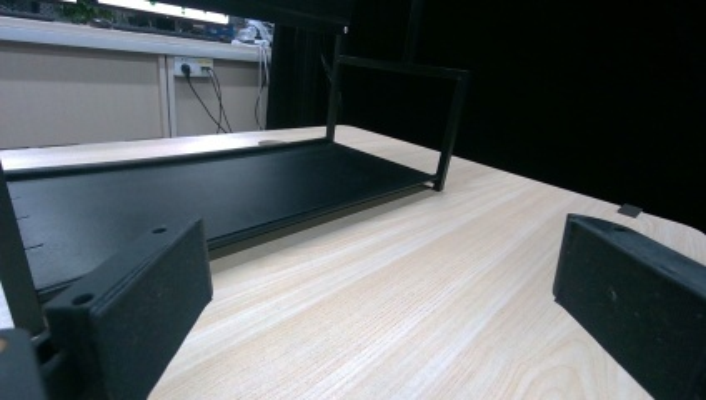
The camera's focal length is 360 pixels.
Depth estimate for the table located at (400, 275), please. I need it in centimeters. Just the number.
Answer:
26.6
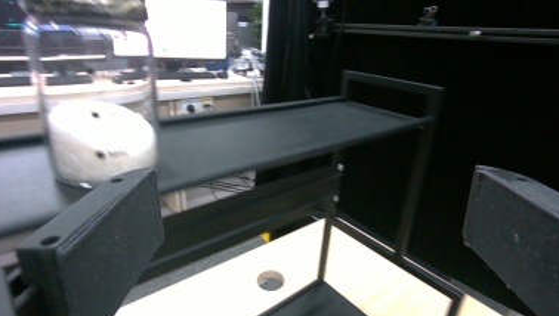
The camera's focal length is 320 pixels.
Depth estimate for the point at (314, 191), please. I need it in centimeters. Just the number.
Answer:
39.9
